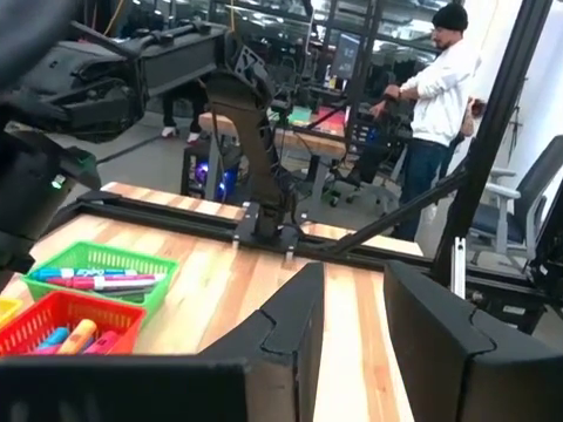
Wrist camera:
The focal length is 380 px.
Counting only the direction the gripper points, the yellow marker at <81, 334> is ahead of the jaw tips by 24.4 centimetres.
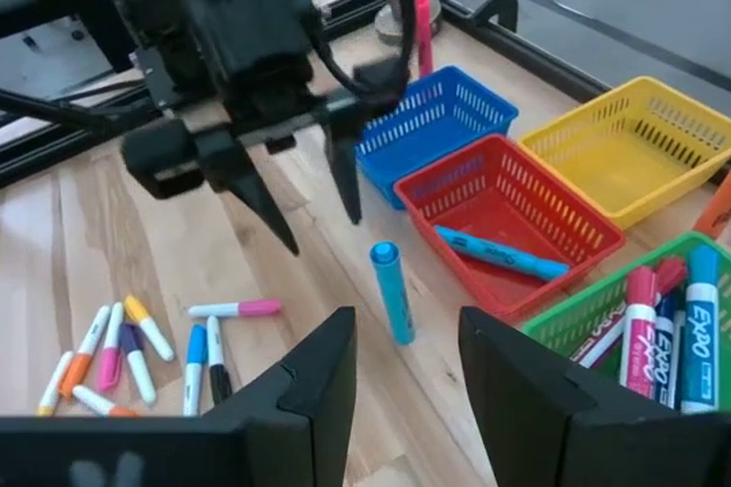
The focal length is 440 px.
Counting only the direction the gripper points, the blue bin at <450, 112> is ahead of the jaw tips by 42.6 centimetres.
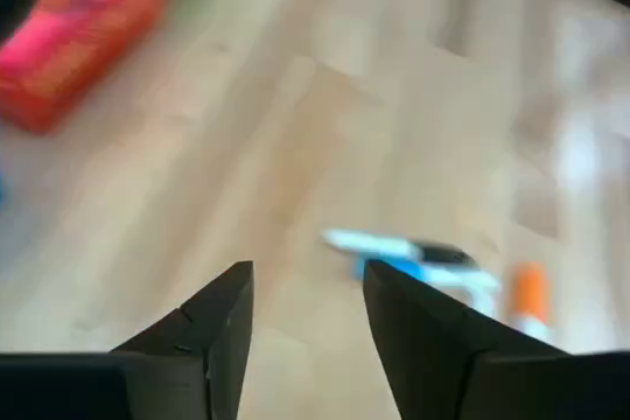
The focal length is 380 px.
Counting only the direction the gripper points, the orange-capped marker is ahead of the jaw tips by 10.5 centimetres.
